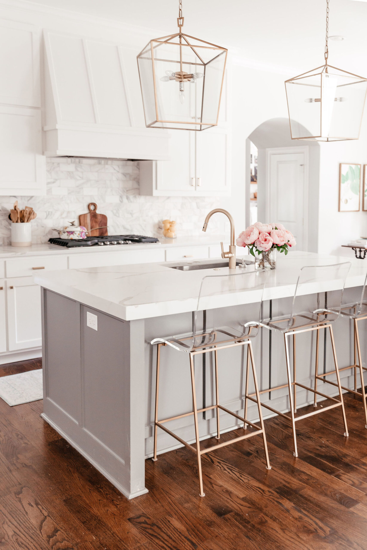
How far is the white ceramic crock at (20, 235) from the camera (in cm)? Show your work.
Edges: (21, 222), (21, 246)
Actual size ≈ 22.2 cm
Size in pixels = 246 - 222 = 24 px
Focal length ≈ 500 px
Depth = focal length · actual size / size in pixels = 500 · 22.2 / 24 = 462.5 cm
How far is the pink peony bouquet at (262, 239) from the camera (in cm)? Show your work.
Edges: (236, 242), (295, 239)
Actual size ≈ 37.5 cm
Size in pixels = √((295 - 236)² + (242 - 239)²) = 59 px
Depth = focal length · actual size / size in pixels = 500 · 37.5 / 59 = 317.8 cm
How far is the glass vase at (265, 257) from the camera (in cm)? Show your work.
Edges: (255, 259), (275, 259)
Actual size ≈ 13.9 cm
Size in pixels = 275 - 255 = 20 px
Depth = focal length · actual size / size in pixels = 500 · 13.9 / 20 = 347.5 cm
